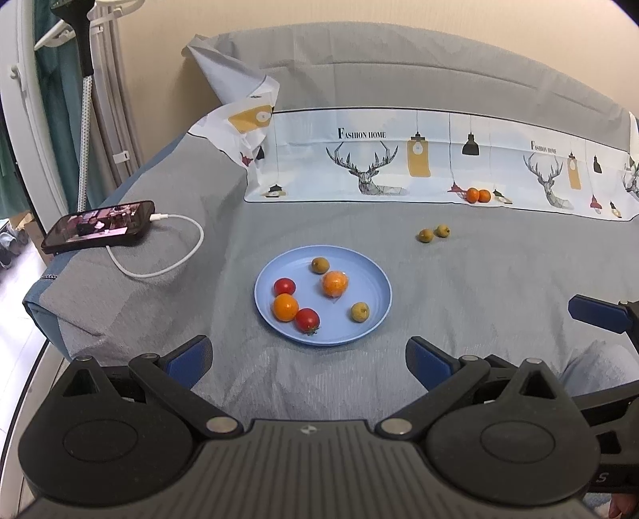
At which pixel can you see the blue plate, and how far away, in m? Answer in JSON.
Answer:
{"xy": [376, 280], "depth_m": 0.445}

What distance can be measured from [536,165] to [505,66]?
1.053 ft

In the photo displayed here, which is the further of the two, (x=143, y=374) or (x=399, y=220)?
(x=399, y=220)

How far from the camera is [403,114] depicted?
67.9 centimetres

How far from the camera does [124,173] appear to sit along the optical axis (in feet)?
2.373

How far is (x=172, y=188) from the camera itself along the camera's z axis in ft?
1.291

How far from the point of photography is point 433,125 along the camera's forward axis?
68.6 cm

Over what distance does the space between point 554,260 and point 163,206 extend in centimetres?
73.9

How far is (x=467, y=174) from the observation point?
73.0cm

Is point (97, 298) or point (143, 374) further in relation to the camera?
point (97, 298)

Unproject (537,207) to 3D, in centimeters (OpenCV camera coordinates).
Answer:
(64.1, -17.0, 65.5)

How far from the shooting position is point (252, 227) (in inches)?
22.87

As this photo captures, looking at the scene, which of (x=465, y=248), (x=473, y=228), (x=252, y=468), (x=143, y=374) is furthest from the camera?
(x=473, y=228)

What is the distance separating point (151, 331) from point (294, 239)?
0.336m

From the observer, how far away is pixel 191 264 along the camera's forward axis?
1.172ft

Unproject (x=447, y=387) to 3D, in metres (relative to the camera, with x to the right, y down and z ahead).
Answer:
(0.039, 0.035, 0.074)

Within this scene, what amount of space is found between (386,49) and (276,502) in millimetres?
839

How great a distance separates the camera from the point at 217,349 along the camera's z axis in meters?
0.365
